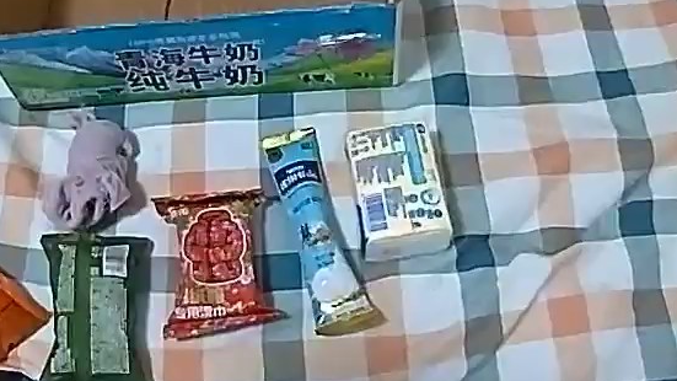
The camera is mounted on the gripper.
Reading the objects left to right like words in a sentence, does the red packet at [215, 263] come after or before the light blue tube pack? Before.
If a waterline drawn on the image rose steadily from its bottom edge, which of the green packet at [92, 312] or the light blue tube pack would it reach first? The green packet.
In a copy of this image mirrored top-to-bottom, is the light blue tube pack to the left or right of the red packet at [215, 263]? Right.
